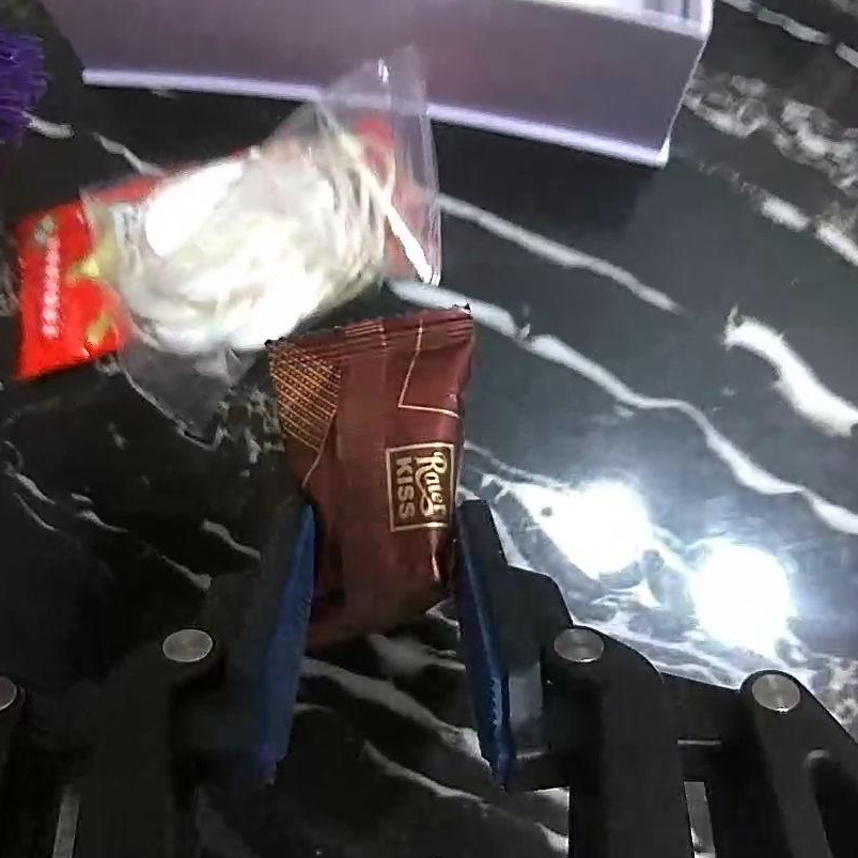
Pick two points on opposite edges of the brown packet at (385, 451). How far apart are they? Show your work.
True size ≈ 5.6 cm
Endpoints: (367, 320), (410, 618)
Apparent size = √((410 − 367)² + (618 − 320)²) = 301 px
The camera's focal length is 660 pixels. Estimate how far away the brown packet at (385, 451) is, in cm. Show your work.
Depth = focal length × true size ÷ apparent size = 660 × 5.6 ÷ 301 = 12.3 cm
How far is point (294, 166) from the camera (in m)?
0.18
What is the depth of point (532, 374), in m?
0.18
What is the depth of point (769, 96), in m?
0.20
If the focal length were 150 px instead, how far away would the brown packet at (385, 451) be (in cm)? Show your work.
Depth = focal length × true size ÷ apparent size = 150 × 5.6 ÷ 301 = 2.8 cm
